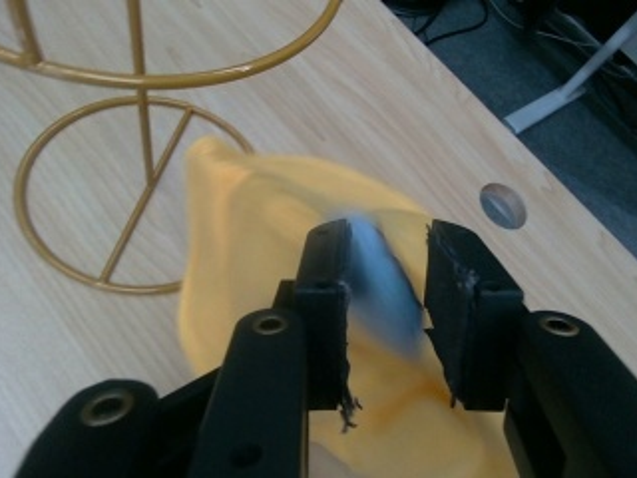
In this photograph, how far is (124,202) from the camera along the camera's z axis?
11.86 inches

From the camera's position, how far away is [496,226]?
37.7 centimetres

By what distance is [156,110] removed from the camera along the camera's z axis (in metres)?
0.342

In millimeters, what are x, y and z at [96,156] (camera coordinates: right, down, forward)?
(-155, -58, 312)

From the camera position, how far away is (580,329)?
6.5 cm

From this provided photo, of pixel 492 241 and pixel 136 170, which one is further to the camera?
pixel 492 241

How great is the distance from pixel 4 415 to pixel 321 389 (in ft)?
0.765

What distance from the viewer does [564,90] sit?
1.428 meters

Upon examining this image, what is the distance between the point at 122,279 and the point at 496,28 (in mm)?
1731

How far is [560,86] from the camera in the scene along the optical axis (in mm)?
1506

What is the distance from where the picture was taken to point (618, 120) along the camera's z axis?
1518 millimetres

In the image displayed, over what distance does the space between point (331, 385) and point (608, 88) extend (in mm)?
1975

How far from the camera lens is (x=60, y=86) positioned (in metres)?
0.331

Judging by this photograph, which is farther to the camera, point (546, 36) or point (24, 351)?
point (546, 36)

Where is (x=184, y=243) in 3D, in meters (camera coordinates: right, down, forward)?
(-0.090, 0.003, 0.298)

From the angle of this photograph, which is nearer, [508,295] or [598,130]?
[508,295]

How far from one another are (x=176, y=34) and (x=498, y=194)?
32.4 centimetres

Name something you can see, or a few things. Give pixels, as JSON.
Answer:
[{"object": "cap", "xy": [253, 230]}]
